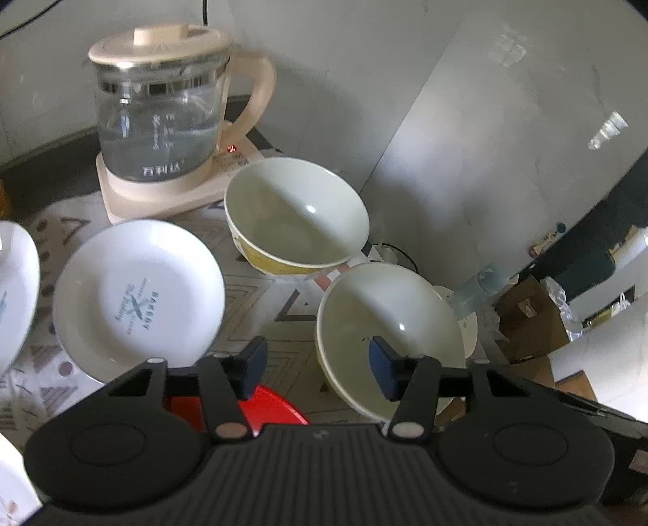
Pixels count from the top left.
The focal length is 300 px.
### Between pixel (404, 265) and pixel (449, 272), what's the distance?
A) 30.0 centimeters B) 10.0 centimeters C) 17.3 centimeters D) 5.8 centimeters
C) 17.3 centimeters

### camera to pixel (449, 272) distance pls
A) 247.1 centimeters B) 401.7 centimeters C) 93.5 centimeters D) 152.0 centimeters
C) 93.5 centimeters

### whether pixel (120, 61) is farther from the viewer than pixel (329, 233)
A) Yes B) No
B) No

### In the actual world, pixel (120, 61) is how far from pixel (329, 233)?
A) 10.4 centimeters B) 17.3 centimeters C) 28.9 centimeters D) 48.3 centimeters
C) 28.9 centimeters

### What's the camera's distance to pixel (404, 265)?
A) 105.4 centimeters B) 43.2 centimeters C) 67.5 centimeters
A) 105.4 centimeters

### the camera and pixel (539, 348) less than 50 centimeters apart?
A) Yes B) No
B) No

### What's the camera's distance to pixel (518, 128)?
A) 58.6 centimeters B) 40.0 centimeters
A) 58.6 centimeters

### what is distance of pixel (312, 105) to the camera
A) 6.5 centimeters B) 57.7 centimeters C) 27.9 centimeters D) 13.5 centimeters
B) 57.7 centimeters

